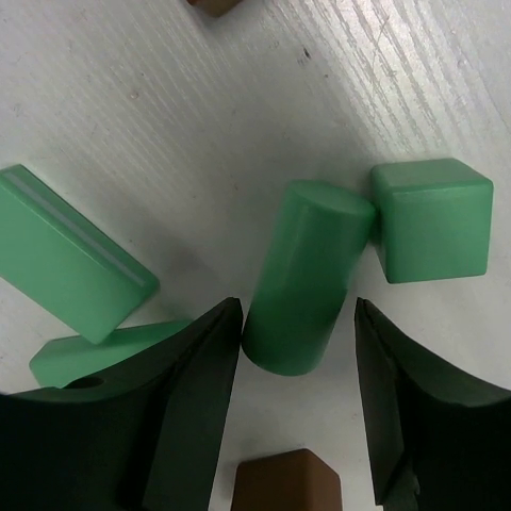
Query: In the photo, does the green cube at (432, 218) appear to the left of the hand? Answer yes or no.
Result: no
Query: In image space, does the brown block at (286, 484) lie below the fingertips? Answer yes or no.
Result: Yes.
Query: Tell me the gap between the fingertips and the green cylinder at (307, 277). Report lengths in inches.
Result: 1 in in a straight line.
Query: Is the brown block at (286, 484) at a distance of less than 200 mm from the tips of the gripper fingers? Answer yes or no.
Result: yes
